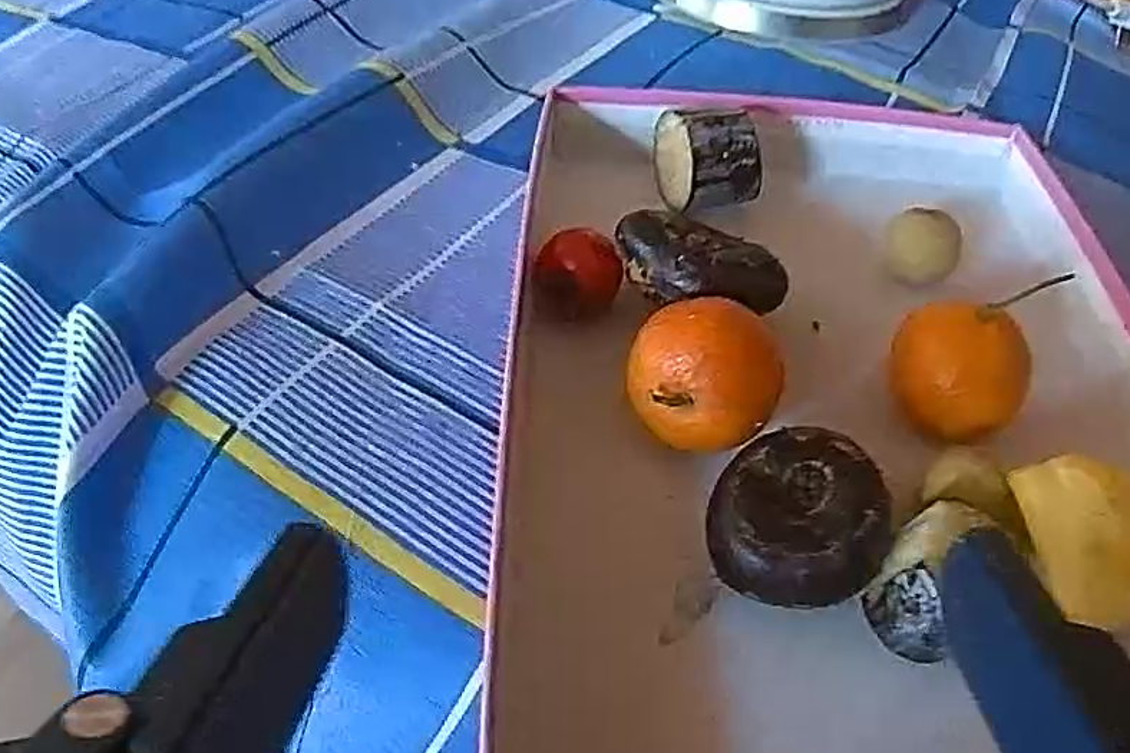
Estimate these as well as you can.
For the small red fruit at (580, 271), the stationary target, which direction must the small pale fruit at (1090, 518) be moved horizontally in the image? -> left
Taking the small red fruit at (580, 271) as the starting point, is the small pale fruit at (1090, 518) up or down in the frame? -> down
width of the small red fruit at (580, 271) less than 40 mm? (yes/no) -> yes
